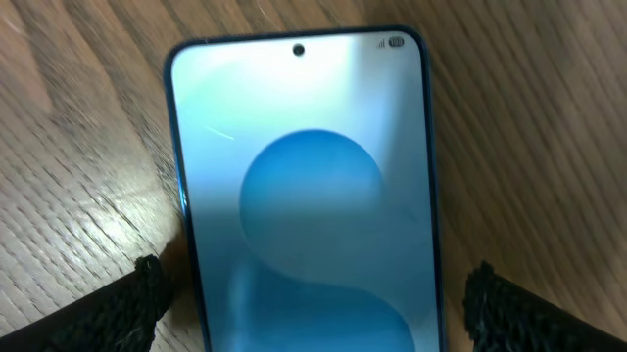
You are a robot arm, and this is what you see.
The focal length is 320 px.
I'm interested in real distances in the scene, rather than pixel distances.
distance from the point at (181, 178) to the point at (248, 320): 0.05 m.
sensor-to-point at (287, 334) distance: 0.10 m.
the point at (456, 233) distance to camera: 0.11 m.
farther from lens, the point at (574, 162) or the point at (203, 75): The point at (574, 162).
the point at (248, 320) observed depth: 0.10 m.
